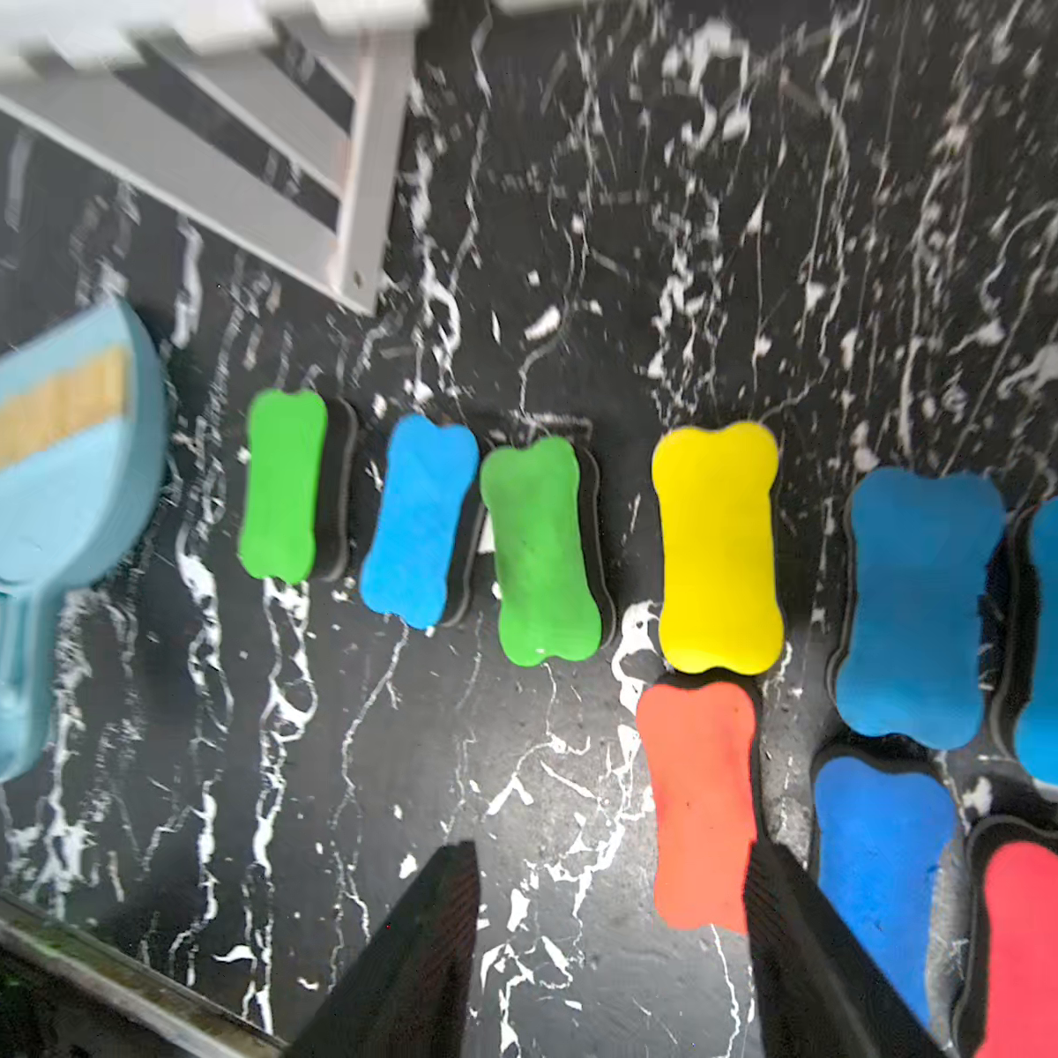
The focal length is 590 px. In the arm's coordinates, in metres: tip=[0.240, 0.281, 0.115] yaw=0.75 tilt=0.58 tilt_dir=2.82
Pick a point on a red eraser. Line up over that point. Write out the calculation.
Red eraser: at (695, 725)
Going straight down, the gripper lands at: (706, 723)
Offset right in the image ≈ -0.004 m
Offset up in the image ≈ -0.001 m
Image right, in the arm's axes = (cos(yaw), sin(yaw)) = (cos(0.75), sin(0.75)) = (0.732, 0.682)
Image up, in the arm's axes = (-sin(yaw), cos(yaw)) = (-0.682, 0.732)
Move = offset right · image right + offset up · image up = -0.004 · (0.732, 0.682) + (-0.001) · (-0.682, 0.732) = (-0.002, -0.003) m
New position = tip + move = (0.240, 0.281) + (-0.002, -0.003) = (0.238, 0.278) m
Length of the move = √((-0.002)² + (-0.003)²) = 0.004 m
Lined up to begin with (within 0.02 m)? 0.004 < 0.02, so yes
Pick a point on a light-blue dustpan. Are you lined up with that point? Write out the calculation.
Light-blue dustpan: at (42, 523)
Going straight down, the gripper lands at: (706, 723)
Offset right in the image ≈ -0.318 m
Offset up in the image ≈ 0.062 m
Image right, in the arm's axes = (cos(yaw), sin(yaw)) = (cos(0.75), sin(0.75)) = (0.732, 0.682)
Image up, in the arm's axes = (-sin(yaw), cos(yaw)) = (-0.682, 0.732)
Move = offset right · image right + offset up · image up = -0.318 · (0.732, 0.682) + 0.062 · (-0.682, 0.732) = (-0.275, -0.171) m
New position = tip + move = (0.240, 0.281) + (-0.275, -0.171) = (-0.035, 0.110) m
Length of the move = √((-0.275)² + (-0.171)²) = 0.324 m
Lined up (within 0.02 m)? 0.324 ≥ 0.02, so no
